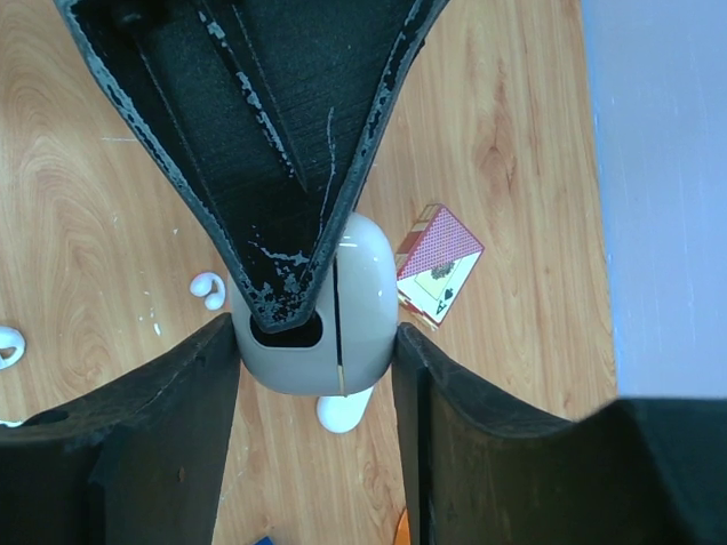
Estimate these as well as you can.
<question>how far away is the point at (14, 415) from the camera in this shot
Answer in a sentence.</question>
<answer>Judging by eye, the point at (14, 415) is 0.296 m from the camera.</answer>
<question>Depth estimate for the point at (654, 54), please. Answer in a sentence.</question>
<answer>The distance from the camera to the point at (654, 54) is 0.499 m.</answer>
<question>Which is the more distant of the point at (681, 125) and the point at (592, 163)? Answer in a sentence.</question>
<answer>Of the point at (681, 125) and the point at (592, 163), the one with the larger depth is the point at (592, 163).</answer>
